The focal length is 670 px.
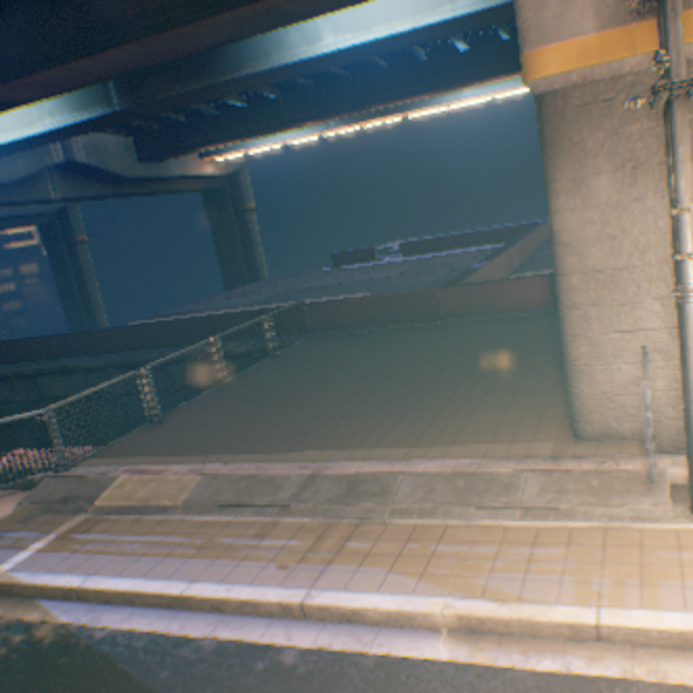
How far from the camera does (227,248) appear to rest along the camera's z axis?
151 ft

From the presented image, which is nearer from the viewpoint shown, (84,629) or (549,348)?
(84,629)

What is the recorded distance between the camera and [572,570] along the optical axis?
6.28 metres

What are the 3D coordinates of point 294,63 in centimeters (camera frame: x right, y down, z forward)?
(-141, -786, 1907)

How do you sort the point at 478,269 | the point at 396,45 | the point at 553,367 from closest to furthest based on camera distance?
the point at 553,367 → the point at 396,45 → the point at 478,269

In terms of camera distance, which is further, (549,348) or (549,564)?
(549,348)

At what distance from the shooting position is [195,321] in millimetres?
22150

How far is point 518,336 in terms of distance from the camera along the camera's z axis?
15.5 metres

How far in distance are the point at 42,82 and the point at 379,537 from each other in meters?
14.5

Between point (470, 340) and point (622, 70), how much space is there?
29.3 ft

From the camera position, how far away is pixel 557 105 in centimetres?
794

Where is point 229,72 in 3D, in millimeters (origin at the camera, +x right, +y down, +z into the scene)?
(-3338, -7898, 19835)

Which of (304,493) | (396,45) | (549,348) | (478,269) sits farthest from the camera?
(478,269)

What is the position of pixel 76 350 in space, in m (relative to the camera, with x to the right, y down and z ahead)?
(-9.63, 0.21, 24.52)

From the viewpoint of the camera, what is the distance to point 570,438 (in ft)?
29.4

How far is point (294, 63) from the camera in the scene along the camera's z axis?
19.1 m

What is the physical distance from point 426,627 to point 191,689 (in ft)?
7.20

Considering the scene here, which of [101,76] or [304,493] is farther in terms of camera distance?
[101,76]

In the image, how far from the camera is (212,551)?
8122 mm

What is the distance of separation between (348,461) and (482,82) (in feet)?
77.5

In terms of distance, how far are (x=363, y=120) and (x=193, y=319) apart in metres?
18.3

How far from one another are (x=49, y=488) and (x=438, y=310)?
11.2 metres

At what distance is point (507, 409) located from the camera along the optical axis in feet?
34.8
